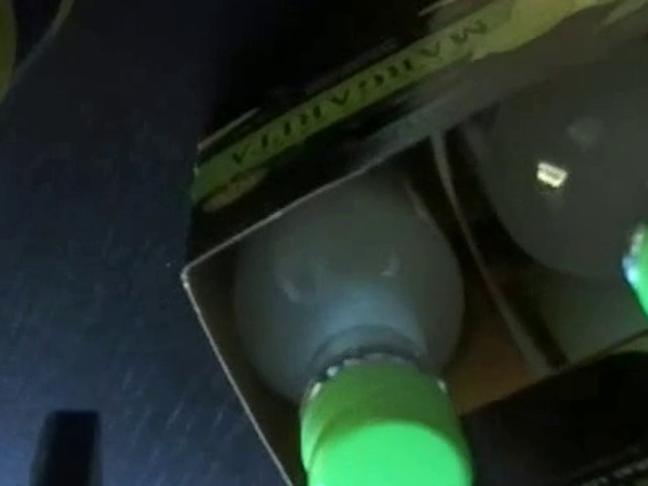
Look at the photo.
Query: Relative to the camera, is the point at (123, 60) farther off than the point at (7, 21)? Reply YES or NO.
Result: YES
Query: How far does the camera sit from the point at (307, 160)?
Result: Approximately 246 millimeters.
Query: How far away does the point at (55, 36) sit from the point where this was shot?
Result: The depth is 317 millimeters.
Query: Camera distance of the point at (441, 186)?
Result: The camera is 243 millimeters from the point at (441, 186).
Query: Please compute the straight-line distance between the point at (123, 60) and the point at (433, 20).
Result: Best guess: 83 millimeters.
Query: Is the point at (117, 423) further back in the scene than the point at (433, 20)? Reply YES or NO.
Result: YES
